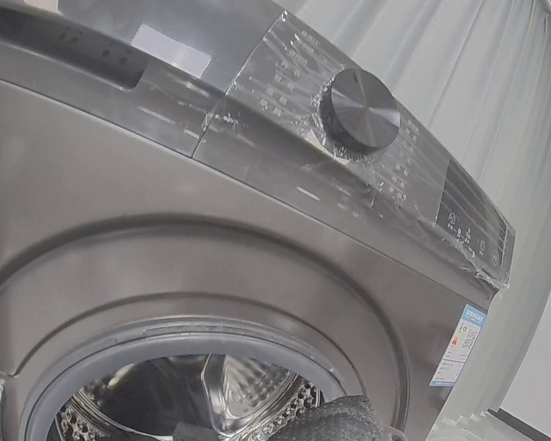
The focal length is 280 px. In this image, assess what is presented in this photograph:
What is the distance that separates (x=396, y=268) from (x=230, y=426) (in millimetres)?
516

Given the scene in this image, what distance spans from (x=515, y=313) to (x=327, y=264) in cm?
200.5

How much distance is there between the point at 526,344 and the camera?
147.5cm

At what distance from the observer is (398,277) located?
0.22m

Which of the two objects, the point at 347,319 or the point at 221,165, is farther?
the point at 347,319

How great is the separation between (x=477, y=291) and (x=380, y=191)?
0.656ft

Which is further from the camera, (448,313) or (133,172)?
(448,313)

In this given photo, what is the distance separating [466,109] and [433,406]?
3.818 ft

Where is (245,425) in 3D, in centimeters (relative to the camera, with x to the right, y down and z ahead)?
(-9.1, 42.2, 50.5)

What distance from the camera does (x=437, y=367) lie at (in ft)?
0.83

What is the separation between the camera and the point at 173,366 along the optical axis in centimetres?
44.4

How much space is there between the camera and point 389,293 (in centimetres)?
21.9

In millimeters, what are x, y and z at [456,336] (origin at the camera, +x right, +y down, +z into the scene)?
(209, 133, 259)

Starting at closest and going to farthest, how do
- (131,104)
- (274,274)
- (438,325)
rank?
1. (131,104)
2. (274,274)
3. (438,325)

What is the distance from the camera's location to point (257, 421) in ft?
1.67

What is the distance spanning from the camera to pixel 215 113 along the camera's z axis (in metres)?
0.17

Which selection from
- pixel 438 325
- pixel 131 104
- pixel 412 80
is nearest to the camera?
pixel 131 104

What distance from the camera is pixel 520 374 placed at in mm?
1432

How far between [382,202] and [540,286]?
2.30 m

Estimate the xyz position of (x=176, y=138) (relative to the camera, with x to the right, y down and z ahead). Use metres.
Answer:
(-0.057, -0.047, 0.164)

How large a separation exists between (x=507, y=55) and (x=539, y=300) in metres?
1.80

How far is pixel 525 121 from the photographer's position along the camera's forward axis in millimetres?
1145

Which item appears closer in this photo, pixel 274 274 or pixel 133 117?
pixel 133 117
